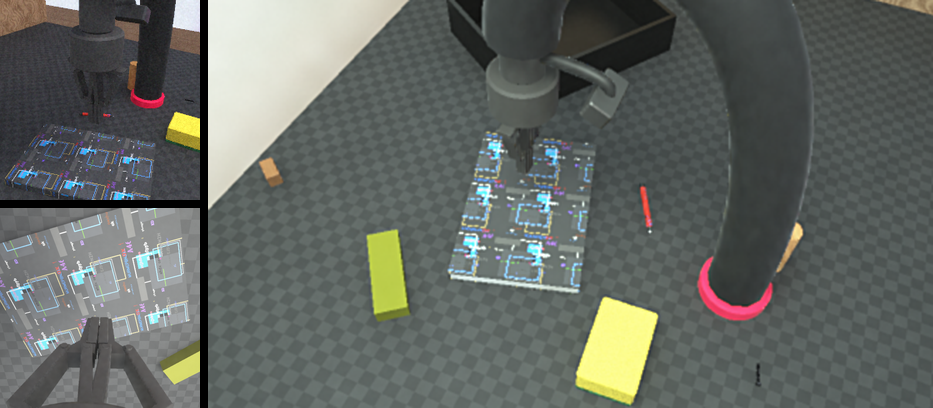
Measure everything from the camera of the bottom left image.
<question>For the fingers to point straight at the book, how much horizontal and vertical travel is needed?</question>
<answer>Left by 14mm and up by 15mm.</answer>
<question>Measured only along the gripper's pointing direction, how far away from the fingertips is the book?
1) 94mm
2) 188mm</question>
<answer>1</answer>
